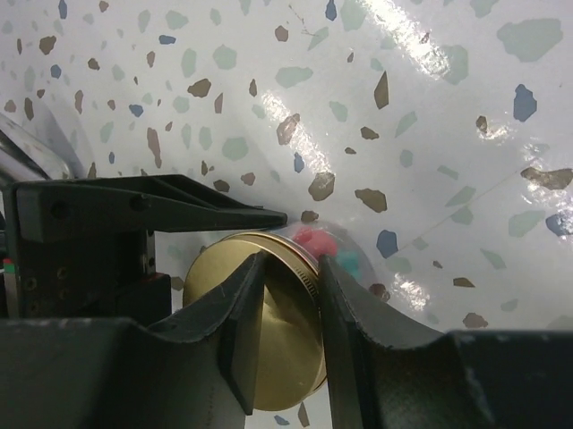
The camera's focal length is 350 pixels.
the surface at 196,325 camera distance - 0.075 m.
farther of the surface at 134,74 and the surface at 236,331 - The surface at 134,74.
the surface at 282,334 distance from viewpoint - 0.151 m.
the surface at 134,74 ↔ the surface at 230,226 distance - 0.163 m.
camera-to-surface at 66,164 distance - 0.304 m.
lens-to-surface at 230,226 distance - 0.187 m.
